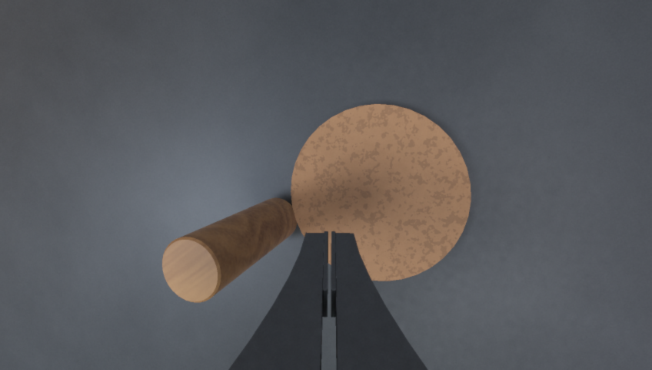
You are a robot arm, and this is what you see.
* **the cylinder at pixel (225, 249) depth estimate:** 0.124 metres
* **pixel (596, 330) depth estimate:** 0.159 metres
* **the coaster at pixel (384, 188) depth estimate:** 0.172 metres
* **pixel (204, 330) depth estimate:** 0.223 metres
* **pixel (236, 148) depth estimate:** 0.197 metres
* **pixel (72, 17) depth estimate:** 0.215 metres
